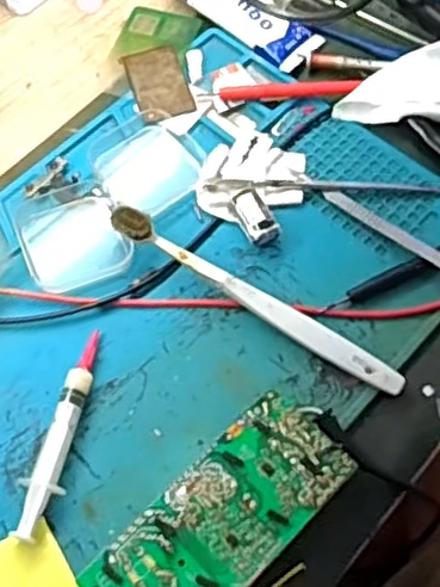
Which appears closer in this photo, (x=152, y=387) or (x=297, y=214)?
(x=152, y=387)

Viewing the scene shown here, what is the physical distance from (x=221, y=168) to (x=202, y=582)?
0.24 m

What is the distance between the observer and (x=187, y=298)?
44.9 centimetres

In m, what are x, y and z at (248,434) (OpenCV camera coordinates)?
(0.013, 0.069, 0.392)

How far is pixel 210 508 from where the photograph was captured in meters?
0.38

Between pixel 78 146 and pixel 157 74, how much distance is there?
0.08 m

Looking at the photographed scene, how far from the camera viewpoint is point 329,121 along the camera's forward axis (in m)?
0.51

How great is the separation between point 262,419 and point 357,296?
0.10 meters

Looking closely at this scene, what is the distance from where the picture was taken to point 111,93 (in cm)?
51.4

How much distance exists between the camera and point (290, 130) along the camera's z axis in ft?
1.66

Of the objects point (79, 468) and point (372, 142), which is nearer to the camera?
point (79, 468)

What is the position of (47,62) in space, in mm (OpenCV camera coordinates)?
(-125, -167, 535)

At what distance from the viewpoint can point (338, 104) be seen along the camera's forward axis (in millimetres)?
505

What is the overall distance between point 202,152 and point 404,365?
178 millimetres

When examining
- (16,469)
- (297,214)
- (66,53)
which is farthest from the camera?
(66,53)

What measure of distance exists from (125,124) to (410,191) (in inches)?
7.36

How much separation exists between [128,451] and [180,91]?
24.0cm

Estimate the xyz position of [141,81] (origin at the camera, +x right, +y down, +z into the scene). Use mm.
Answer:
(-54, -145, 512)

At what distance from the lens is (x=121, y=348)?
0.43 metres

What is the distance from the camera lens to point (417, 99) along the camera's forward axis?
500 mm

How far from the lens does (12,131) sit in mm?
505

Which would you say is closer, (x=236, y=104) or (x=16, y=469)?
(x=16, y=469)

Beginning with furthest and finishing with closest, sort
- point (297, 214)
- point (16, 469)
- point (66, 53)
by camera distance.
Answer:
point (66, 53) → point (297, 214) → point (16, 469)
